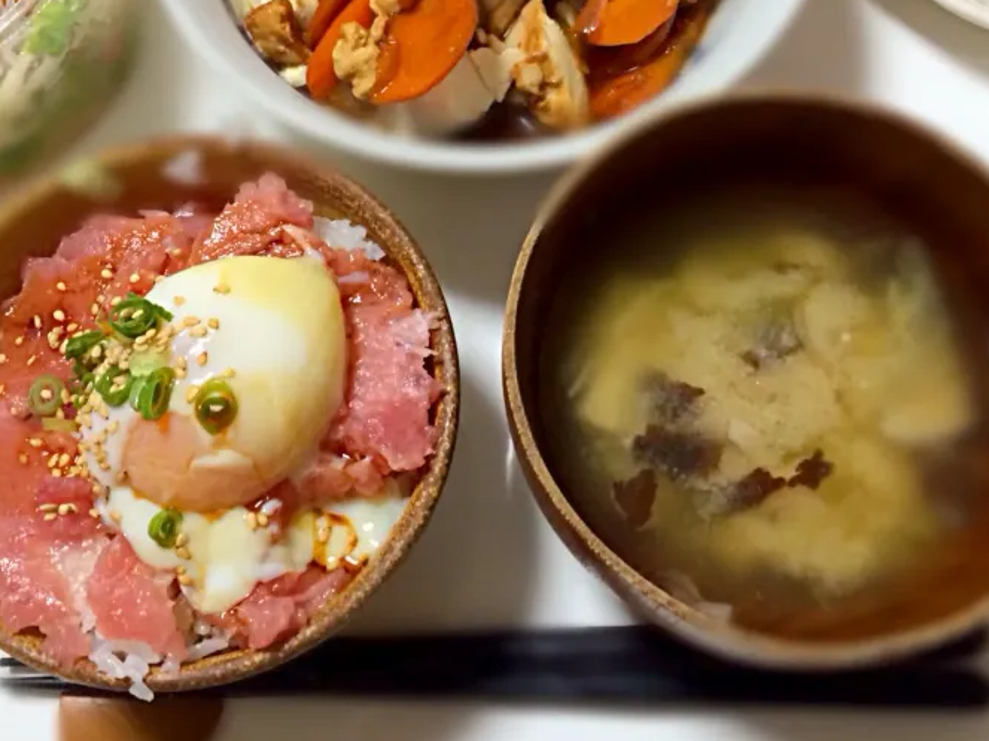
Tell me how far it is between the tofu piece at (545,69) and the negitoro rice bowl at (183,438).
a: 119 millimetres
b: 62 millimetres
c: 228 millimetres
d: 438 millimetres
a
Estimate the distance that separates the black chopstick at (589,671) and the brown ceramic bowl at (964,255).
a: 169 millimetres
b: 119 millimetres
b
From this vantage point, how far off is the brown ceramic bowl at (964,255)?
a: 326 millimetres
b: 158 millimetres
a
